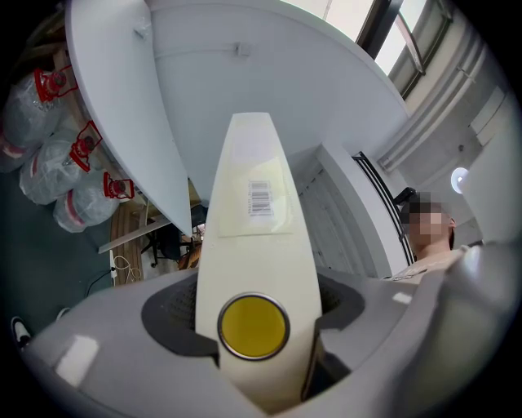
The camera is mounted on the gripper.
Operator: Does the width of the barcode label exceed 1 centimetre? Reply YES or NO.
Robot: YES.
